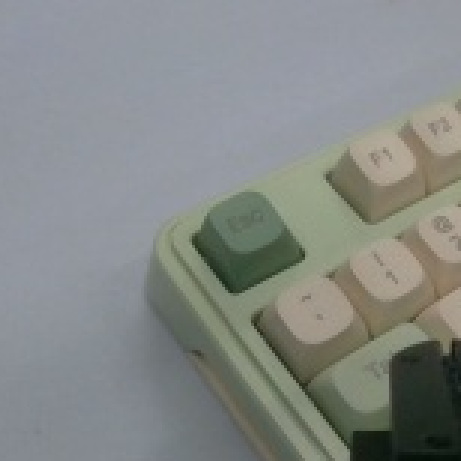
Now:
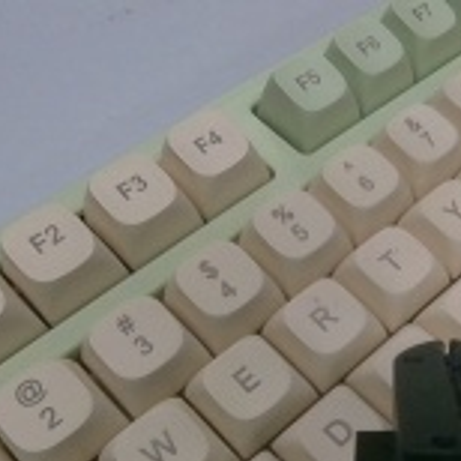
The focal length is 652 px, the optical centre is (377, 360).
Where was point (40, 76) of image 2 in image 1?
[339, 35]
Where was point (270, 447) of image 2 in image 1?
out of view
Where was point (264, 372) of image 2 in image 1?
out of view
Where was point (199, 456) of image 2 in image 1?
out of view
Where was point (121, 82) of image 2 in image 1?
[404, 47]
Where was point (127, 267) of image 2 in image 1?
out of view
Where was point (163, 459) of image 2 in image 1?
out of view
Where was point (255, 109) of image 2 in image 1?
out of view
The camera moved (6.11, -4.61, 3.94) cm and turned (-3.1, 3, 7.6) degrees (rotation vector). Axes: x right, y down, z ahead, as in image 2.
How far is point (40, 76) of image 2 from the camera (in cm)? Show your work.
In image 1: (339, 35)
Lens distortion: small
Without the rotation = (339, 35) rotated by (3.1, -3, -7.6) degrees = (256, -2)
Parallax in x = 256 − 40 = 216 px
Pixels from centre = 256 − 377 = -121 px
Depth = (focal length × move right − pixels from centre × move ahead) / parallax = (652 × 6.11 − (-121) × 3.94) / 216 = (3983.72 − (-476.74)) / 216 = 4460.46 / 216 = 20.7 cm
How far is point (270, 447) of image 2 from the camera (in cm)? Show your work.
In image 1: out of view, so can't triangulate
Estimated depth ≈ 11.3 cm
